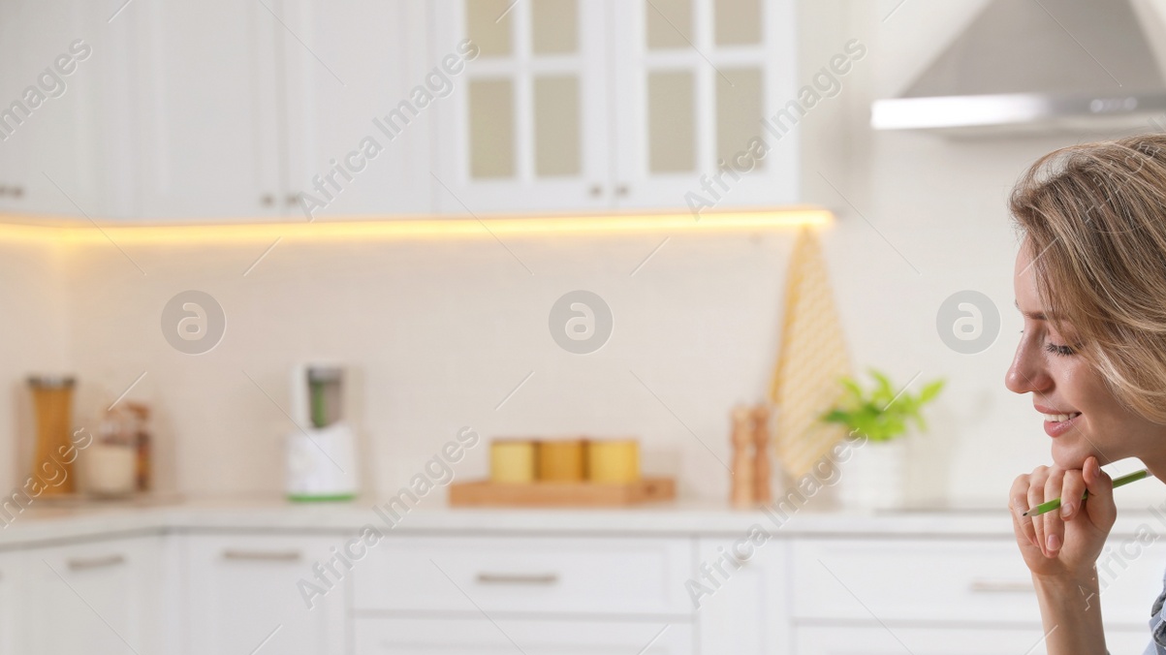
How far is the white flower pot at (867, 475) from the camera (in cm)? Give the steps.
Opposite edges: (871, 441), (871, 510)
Physical size ≈ 15.7 cm
Size in pixels = 510 - 441 = 69 px
Focal length ≈ 1450 px
Distance from the camera = focal length × physical size / size in pixels = 1450 × 15.7 / 69 = 329.9 cm
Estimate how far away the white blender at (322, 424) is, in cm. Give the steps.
Opposite edges: (322, 364), (322, 500)
Physical size ≈ 34.2 cm
Size in pixels = 500 - 364 = 136 px
Distance from the camera = focal length × physical size / size in pixels = 1450 × 34.2 / 136 = 364.6 cm
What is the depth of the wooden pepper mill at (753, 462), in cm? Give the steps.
Opposite edges: (749, 406), (750, 507)
Physical size ≈ 24.9 cm
Size in pixels = √((750 - 749)² + (507 - 406)²) = 101 px
Distance from the camera = focal length × physical size / size in pixels = 1450 × 24.9 / 101 = 357.5 cm
